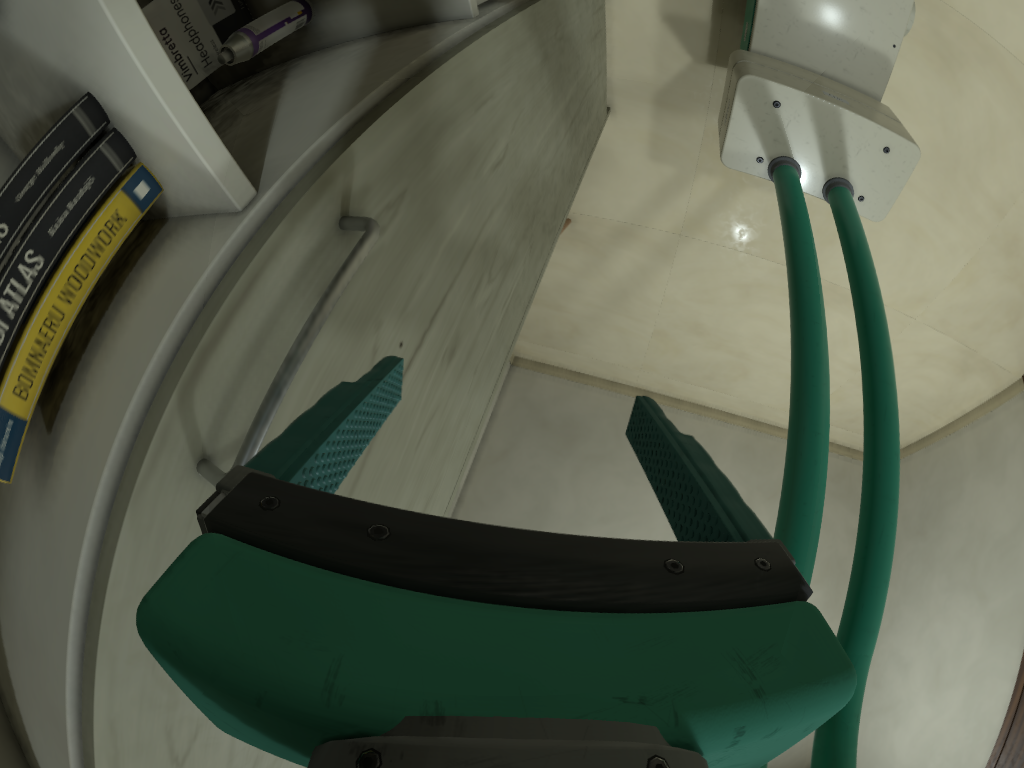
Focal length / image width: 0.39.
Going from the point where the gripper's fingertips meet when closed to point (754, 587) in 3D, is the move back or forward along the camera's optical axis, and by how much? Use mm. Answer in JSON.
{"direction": "back", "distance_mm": 144}

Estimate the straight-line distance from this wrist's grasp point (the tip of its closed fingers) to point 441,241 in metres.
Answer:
0.232

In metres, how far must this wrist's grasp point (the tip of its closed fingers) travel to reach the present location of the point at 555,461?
2.435

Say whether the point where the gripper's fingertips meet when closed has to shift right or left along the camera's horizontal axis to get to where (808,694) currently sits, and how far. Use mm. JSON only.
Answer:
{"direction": "right", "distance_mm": 46}

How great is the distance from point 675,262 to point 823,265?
2.119ft

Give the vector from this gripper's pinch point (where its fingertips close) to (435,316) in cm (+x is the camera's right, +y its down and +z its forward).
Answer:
(-8.3, -7.7, 19.7)

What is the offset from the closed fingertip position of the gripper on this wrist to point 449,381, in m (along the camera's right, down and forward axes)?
(-0.080, -0.010, 0.274)

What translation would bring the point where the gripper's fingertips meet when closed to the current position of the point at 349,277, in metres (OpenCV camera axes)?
(-0.098, -0.069, 0.006)

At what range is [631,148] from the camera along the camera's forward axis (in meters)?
1.145

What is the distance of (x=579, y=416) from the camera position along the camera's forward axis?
268.2cm

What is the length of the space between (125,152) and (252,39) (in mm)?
290

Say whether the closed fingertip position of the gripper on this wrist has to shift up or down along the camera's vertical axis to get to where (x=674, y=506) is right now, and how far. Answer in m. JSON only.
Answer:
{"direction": "down", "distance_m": 0.039}

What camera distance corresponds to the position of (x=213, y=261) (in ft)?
0.567

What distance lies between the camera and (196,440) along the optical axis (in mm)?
168

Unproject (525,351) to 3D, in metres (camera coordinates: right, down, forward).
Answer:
(0.096, -0.231, 2.818)

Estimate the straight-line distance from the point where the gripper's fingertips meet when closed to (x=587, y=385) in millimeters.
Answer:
2617

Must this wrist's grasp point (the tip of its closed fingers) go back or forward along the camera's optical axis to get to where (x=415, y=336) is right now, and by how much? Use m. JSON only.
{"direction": "forward", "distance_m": 0.169}

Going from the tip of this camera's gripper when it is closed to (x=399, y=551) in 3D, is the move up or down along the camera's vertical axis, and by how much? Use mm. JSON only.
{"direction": "down", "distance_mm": 23}

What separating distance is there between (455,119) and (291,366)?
283mm

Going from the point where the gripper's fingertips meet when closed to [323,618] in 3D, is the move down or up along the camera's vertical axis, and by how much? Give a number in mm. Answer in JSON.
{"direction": "down", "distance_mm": 27}
